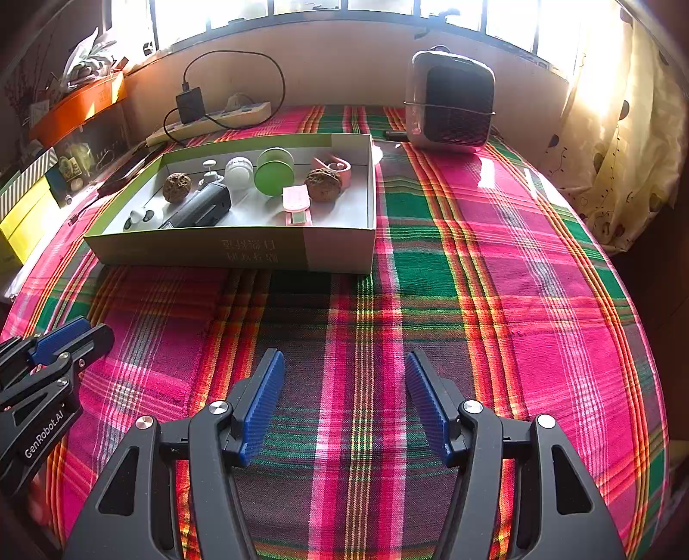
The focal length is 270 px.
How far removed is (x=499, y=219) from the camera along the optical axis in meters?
0.20

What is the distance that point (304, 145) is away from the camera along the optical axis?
227 mm

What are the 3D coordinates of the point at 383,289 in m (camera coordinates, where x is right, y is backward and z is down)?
(0.024, -0.152, 0.001)

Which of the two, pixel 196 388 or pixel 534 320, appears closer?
pixel 196 388

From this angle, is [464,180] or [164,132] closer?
[464,180]

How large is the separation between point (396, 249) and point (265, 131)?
0.972ft

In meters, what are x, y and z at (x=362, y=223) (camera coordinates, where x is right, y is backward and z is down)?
(0.015, -0.187, -0.047)

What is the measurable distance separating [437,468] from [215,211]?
215 millimetres

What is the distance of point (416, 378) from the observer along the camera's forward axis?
10.0 cm

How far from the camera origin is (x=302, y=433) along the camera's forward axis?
0.10m

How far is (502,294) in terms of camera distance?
149 mm

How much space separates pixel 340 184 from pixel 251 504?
210 mm

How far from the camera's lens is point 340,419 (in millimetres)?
108

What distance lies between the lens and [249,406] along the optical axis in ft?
0.24

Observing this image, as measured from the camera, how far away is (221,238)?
0.14 m

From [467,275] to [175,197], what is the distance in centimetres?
25.5

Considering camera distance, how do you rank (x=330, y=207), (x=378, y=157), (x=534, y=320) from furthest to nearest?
(x=378, y=157), (x=330, y=207), (x=534, y=320)

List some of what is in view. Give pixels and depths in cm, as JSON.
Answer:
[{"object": "shallow box", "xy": [336, 254], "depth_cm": 14.6}, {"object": "plaid cloth", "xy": [473, 301], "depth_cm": 14.6}]
